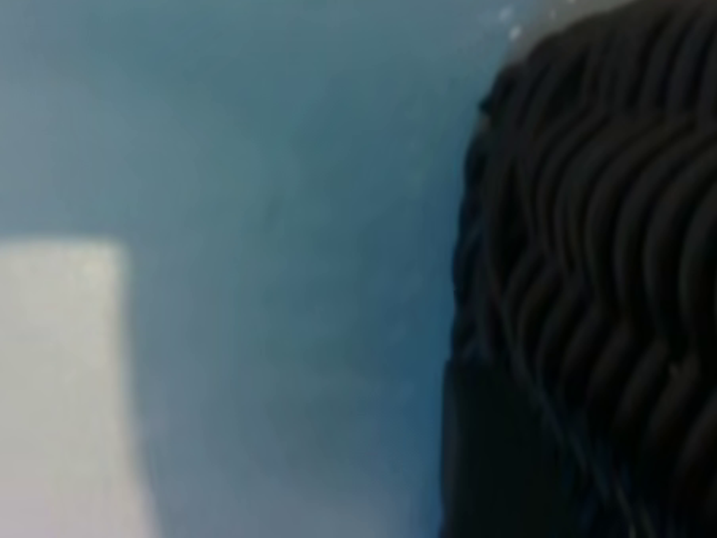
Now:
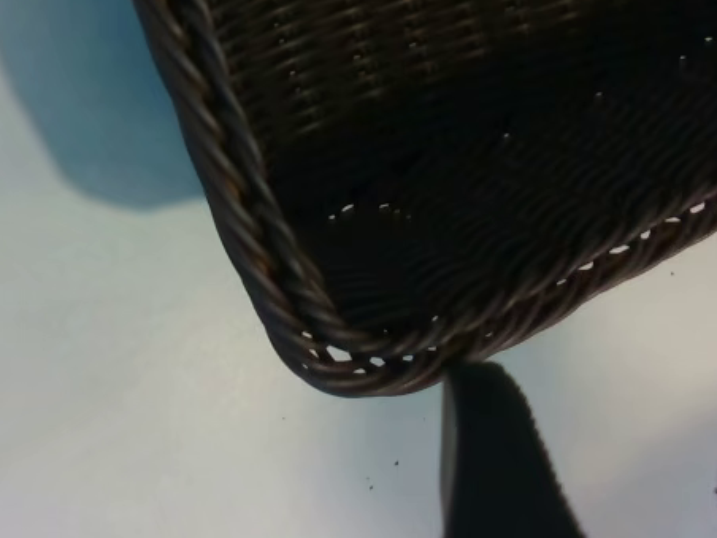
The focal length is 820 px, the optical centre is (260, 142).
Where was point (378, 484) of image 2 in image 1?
out of view
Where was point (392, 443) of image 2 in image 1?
out of view
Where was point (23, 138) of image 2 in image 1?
out of view
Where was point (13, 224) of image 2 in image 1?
out of view
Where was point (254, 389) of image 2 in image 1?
out of view
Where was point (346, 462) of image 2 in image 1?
out of view
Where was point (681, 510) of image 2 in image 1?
out of view
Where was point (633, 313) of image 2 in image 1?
out of view
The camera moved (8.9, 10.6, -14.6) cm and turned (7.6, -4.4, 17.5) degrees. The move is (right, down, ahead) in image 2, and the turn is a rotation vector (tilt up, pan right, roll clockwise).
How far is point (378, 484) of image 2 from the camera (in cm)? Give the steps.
Match in image 1: out of view, so can't triangulate
Estimated depth ≈ 24.4 cm
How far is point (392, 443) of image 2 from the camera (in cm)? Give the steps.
Match in image 1: out of view, so can't triangulate
Estimated depth ≈ 24.4 cm
